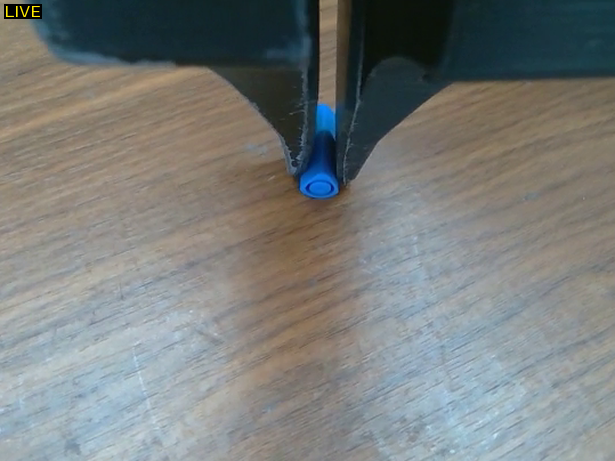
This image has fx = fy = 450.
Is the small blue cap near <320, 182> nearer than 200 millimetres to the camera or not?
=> Yes
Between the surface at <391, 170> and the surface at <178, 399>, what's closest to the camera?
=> The surface at <178, 399>
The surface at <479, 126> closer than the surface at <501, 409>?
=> No
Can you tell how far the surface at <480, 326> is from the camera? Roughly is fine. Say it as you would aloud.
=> One hundred twenty-seven millimetres
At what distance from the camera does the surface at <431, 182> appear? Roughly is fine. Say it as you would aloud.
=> One hundred fifty-two millimetres
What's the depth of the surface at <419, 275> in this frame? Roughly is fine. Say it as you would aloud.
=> One hundred thirty-four millimetres
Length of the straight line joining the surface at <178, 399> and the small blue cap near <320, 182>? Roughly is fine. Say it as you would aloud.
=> Seventy-four millimetres
